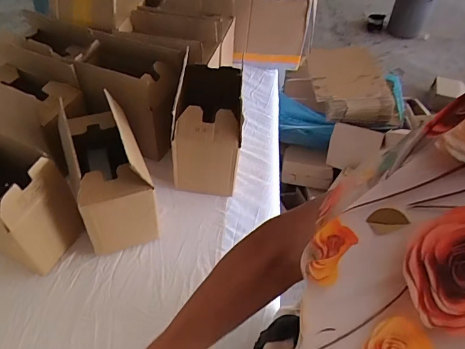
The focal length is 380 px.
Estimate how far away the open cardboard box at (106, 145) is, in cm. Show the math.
Opposite edges: (59, 97), (114, 252)
Physical size ≈ 31.8 cm
Apparent size = √((114 - 59)² + (252 - 97)²) = 164 px
Depth = focal length × physical size / apparent size = 380 × 31.8 / 164 = 73.7 cm
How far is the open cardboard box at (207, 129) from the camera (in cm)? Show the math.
Opposite edges: (211, 67), (201, 193)
Physical size ≈ 27.4 cm
Apparent size = √((211 - 201)² + (193 - 67)²) = 126 px
Depth = focal length × physical size / apparent size = 380 × 27.4 / 126 = 82.6 cm
